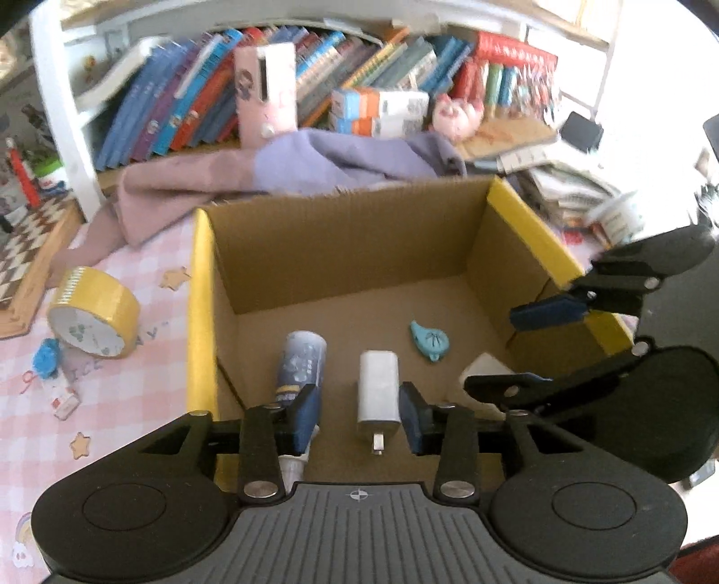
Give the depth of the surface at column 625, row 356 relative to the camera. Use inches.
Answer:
3.8
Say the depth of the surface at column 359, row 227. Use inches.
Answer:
10.2
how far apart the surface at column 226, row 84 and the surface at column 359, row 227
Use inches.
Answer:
14.7
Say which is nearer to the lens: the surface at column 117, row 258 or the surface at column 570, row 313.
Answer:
surface at column 570, row 313
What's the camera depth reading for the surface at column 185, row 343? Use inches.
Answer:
10.9
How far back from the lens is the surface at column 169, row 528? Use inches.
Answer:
1.7
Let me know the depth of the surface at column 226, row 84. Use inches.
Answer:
15.7
